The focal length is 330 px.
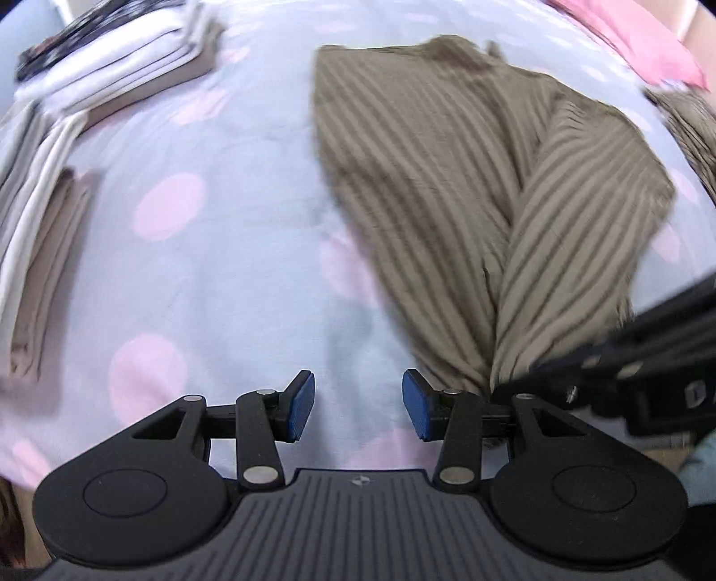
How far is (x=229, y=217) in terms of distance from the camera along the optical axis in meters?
0.223

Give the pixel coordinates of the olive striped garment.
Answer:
[430,188]

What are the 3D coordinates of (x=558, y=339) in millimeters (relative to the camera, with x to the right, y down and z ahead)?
(110, 23, 168)

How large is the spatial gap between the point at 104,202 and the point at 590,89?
65.8 cm

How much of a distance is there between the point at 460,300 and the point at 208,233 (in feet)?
0.579

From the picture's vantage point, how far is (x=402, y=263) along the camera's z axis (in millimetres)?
203

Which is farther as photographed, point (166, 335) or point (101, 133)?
point (101, 133)

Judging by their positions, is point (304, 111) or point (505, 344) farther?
point (304, 111)

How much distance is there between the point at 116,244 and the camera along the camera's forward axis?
0.698 feet

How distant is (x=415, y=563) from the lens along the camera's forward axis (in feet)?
0.126

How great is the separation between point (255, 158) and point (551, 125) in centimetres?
27.7

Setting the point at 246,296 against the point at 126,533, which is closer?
the point at 126,533

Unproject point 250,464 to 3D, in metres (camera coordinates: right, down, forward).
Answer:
(-0.025, 0.036, 0.063)

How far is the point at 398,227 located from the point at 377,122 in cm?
9.4

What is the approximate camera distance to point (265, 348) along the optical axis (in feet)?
0.618

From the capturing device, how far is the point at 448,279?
19.8 centimetres

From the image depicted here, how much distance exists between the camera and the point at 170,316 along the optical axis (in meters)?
0.193

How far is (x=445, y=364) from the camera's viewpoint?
0.186m
